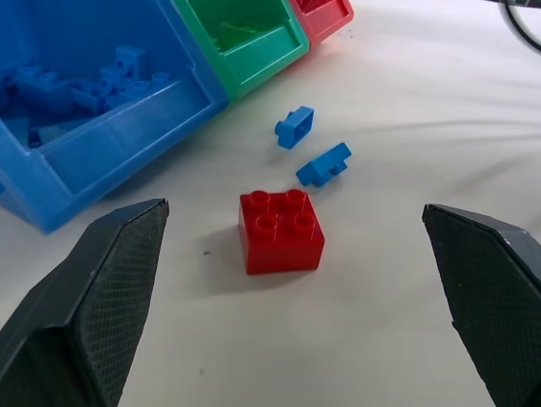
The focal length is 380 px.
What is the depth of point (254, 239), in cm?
15.2
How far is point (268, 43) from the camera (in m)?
0.265
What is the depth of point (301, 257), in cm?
15.9
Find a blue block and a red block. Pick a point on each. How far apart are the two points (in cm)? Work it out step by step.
Blue block: pixel (321, 170), depth ≈ 20.1 cm
Red block: pixel (282, 236), depth ≈ 15.5 cm
Gap across the image ≈ 3.7 cm
Depth gap = 20.1 - 15.5 = 4.6 cm
Straight-line distance = √(gap across the image² + depth gap²) = √(3.7² + 4.6²) = 5.9 cm
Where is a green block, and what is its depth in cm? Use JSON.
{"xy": [242, 19], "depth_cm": 32.6}
